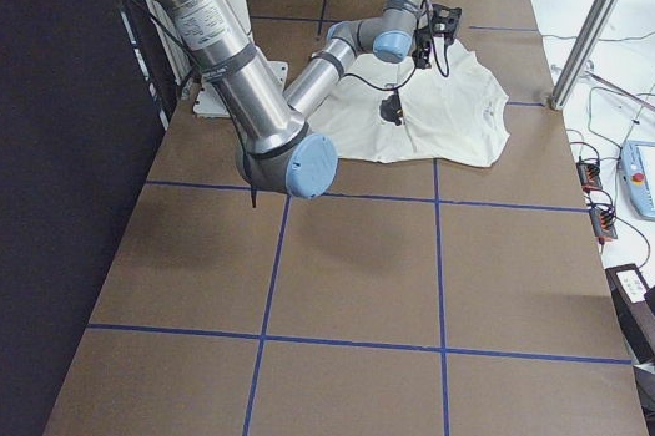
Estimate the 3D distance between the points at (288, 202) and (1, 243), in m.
0.62
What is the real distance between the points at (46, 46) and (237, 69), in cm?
47.7
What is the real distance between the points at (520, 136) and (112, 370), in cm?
122.7
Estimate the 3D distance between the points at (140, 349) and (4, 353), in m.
0.24
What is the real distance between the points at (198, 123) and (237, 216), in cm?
37.5
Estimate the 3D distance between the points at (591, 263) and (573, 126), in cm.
60.3
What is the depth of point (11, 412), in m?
0.88
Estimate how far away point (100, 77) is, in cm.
107.3
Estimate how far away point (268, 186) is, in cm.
83.9
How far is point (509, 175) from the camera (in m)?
1.29
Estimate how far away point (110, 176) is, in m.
1.16
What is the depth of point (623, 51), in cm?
178.4
